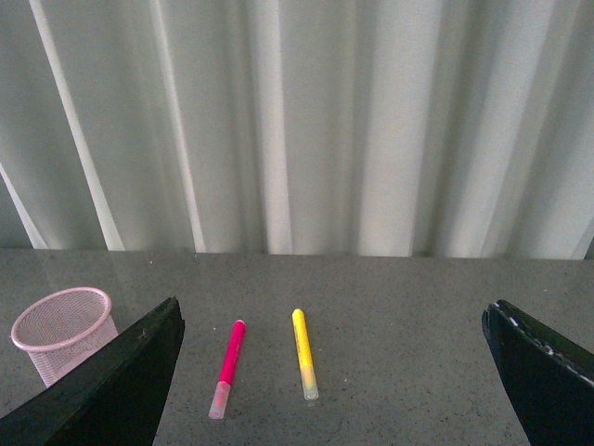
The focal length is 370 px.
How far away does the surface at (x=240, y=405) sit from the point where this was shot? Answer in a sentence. From the viewpoint of this photo, the surface at (x=240, y=405) is 39.4 centimetres away.
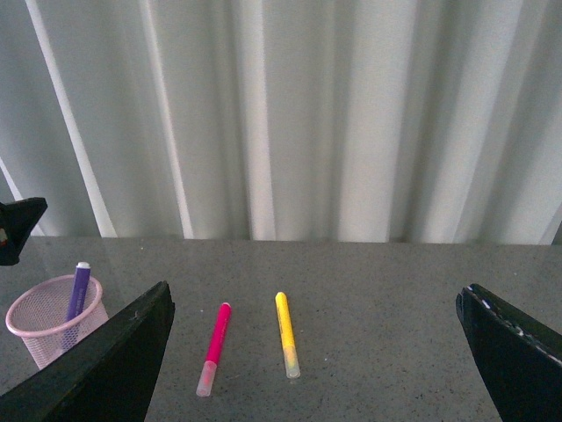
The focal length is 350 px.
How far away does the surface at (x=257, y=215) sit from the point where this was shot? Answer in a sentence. From the viewpoint of this photo, the surface at (x=257, y=215) is 63.4 centimetres away.
